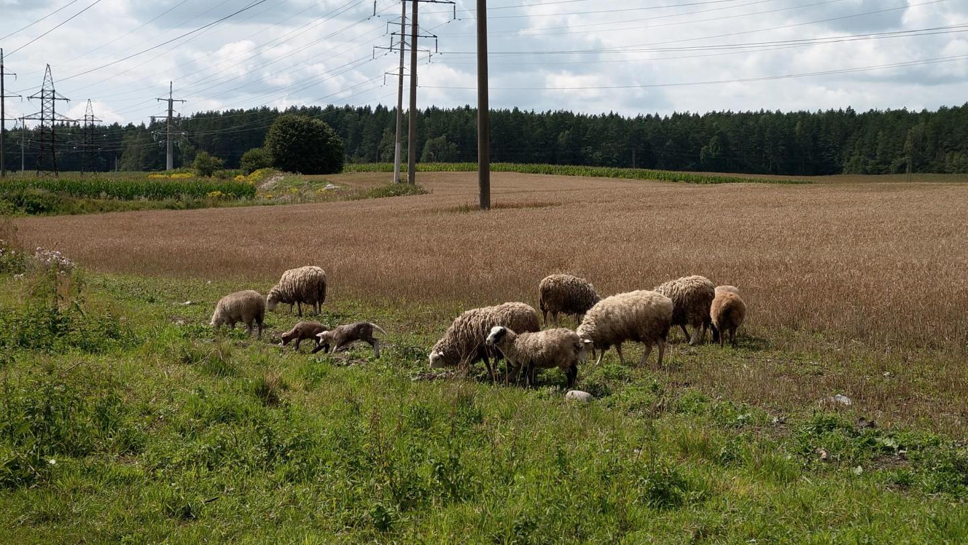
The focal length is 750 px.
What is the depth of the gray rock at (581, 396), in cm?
907.0
